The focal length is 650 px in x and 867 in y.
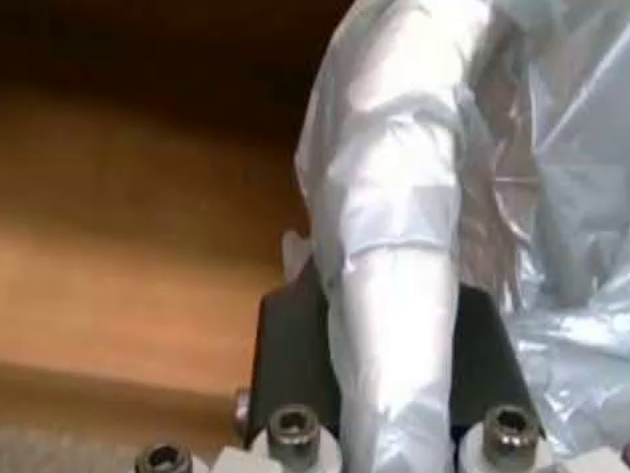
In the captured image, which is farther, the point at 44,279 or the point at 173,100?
the point at 173,100

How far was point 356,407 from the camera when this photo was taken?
103 mm

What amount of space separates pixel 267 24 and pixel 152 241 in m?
0.203

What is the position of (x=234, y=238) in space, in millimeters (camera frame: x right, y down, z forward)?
(-57, 1, 457)

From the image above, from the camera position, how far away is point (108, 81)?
51.3 cm

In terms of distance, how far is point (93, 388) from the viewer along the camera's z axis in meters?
0.372

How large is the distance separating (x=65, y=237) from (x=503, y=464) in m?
0.375

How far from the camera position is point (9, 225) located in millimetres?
411

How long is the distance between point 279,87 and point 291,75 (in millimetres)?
20

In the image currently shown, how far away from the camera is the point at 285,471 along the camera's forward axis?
0.088m

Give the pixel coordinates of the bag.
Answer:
(391,368)

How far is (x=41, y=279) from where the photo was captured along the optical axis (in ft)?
1.295

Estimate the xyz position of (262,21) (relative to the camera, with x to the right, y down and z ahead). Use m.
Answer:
(-0.046, -0.140, 0.563)

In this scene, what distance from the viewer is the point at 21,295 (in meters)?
0.386

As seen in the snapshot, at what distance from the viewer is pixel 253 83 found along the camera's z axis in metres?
0.559

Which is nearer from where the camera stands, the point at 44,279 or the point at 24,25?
the point at 44,279

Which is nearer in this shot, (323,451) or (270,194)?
(323,451)

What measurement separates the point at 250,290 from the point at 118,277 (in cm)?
8.6
